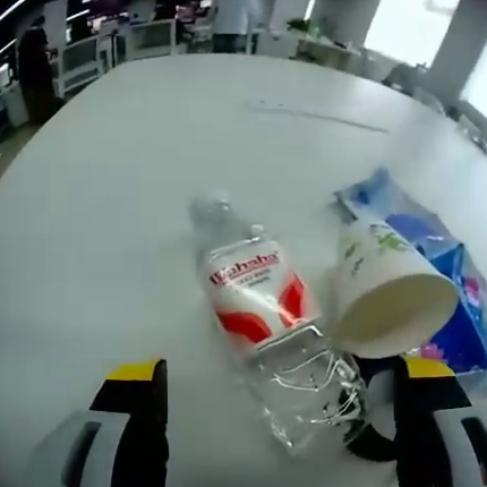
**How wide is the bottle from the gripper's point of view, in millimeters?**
~45 mm

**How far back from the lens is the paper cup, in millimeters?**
~108 mm

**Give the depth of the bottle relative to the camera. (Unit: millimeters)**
~141 mm

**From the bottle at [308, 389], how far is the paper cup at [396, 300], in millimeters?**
~82 mm

